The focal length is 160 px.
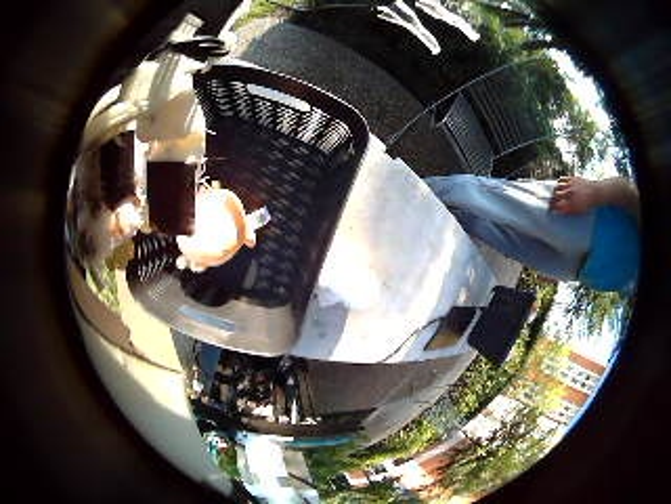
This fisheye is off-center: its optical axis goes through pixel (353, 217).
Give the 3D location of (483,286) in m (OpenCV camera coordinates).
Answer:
(0.750, 0.305, 0.690)

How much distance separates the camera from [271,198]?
0.892 feet

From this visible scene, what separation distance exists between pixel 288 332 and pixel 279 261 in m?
0.135

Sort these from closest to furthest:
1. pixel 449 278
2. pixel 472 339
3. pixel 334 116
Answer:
1. pixel 334 116
2. pixel 449 278
3. pixel 472 339

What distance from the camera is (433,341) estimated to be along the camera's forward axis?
55.4cm

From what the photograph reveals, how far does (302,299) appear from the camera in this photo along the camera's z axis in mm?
208

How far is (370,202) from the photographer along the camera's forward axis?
0.355 meters

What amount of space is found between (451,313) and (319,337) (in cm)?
55.6

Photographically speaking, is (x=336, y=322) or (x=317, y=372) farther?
(x=317, y=372)

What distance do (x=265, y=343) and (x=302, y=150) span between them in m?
0.340

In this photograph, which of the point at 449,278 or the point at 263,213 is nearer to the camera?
the point at 263,213

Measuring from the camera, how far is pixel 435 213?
0.443 m

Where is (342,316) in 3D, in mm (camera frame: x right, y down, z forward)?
(-19, 215, 378)

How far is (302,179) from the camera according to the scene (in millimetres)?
286

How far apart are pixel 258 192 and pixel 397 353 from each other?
2.272ft

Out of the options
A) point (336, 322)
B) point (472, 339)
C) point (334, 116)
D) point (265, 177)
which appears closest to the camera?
point (334, 116)

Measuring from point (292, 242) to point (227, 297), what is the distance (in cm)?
17.2

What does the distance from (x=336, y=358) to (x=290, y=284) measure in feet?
1.027

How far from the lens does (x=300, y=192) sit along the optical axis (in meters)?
0.289

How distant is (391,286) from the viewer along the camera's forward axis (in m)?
0.414

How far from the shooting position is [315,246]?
0.733 feet

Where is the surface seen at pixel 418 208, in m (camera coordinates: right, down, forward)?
(0.188, -0.064, 0.413)

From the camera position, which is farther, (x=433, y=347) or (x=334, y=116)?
(x=433, y=347)
